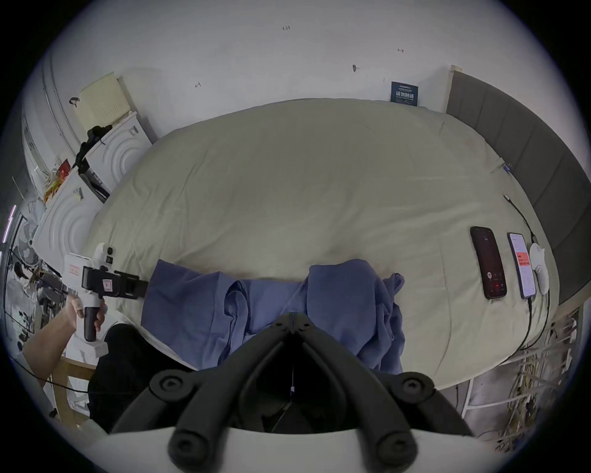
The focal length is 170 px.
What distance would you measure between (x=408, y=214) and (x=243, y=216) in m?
0.32

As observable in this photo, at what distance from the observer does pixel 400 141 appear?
40.9 centimetres

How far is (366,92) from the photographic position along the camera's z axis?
28.90 inches

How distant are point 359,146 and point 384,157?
0.258ft

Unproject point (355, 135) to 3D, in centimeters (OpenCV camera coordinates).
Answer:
(17.8, -30.4, 44.8)

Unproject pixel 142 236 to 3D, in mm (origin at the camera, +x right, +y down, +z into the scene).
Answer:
(-423, -2, 360)

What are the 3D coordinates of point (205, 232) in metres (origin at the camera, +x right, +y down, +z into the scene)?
(-0.184, -0.009, 0.326)

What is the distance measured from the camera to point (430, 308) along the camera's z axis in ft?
0.64

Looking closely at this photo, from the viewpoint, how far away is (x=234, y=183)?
1.300ft

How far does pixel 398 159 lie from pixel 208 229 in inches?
18.60

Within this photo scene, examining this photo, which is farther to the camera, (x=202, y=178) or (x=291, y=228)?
(x=202, y=178)

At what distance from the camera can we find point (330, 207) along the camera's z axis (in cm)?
31.3

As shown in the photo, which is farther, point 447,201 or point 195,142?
point 195,142

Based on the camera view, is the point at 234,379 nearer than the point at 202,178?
Yes

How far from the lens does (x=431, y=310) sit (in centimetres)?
19.2

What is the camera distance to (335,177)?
354 mm

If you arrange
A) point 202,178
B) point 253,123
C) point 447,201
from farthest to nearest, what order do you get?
point 253,123
point 202,178
point 447,201

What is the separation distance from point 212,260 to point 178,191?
0.30m

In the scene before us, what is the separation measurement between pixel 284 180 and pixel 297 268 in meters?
0.20

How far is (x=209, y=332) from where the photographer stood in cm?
20.0

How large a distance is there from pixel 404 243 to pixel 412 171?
20.8 cm

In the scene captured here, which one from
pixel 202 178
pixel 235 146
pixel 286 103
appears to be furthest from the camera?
pixel 286 103

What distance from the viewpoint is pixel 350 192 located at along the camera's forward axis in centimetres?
32.6
